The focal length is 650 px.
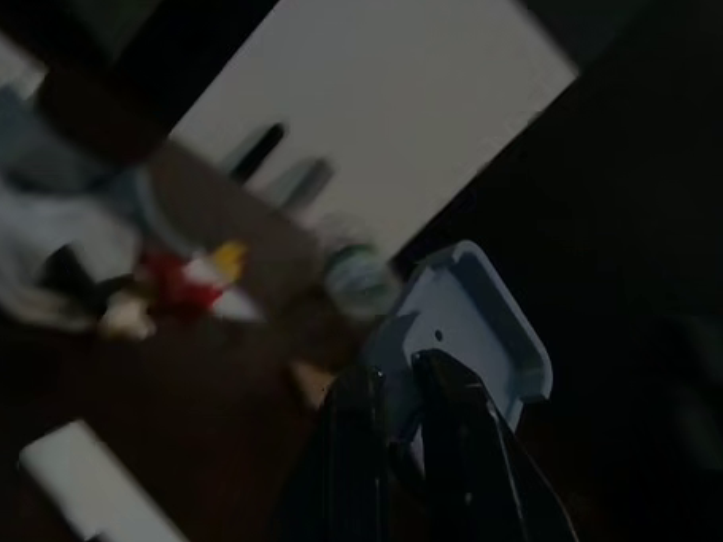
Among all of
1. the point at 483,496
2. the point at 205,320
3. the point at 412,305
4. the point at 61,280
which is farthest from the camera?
the point at 205,320

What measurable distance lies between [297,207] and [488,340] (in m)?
0.736

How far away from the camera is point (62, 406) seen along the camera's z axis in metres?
0.278

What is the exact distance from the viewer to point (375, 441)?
0.272 ft

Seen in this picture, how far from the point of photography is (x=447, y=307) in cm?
15.8

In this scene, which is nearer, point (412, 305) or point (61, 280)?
point (412, 305)

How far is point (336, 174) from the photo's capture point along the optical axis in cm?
87.9

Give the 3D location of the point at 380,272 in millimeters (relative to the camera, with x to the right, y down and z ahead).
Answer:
(21, 2, 723)

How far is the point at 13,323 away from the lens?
0.291 meters

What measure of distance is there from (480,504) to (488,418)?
0.63 inches

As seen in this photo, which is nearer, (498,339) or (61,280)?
(498,339)

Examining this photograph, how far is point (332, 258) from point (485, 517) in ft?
2.205

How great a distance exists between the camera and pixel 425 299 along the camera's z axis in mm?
150

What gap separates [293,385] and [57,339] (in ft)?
0.639

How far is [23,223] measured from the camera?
0.332 m

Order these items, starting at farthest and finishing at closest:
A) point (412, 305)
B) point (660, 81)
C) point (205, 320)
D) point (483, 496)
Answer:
point (660, 81) > point (205, 320) > point (412, 305) > point (483, 496)

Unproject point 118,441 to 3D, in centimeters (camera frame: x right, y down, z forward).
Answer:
(-11.2, 7.8, 28.9)

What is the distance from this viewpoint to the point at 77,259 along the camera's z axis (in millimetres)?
322

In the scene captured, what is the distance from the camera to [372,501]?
74 millimetres

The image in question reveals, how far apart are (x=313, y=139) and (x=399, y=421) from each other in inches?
30.55

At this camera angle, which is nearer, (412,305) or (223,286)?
(412,305)

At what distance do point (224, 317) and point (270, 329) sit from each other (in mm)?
58

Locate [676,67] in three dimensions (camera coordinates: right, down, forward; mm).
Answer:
(418, -270, 881)
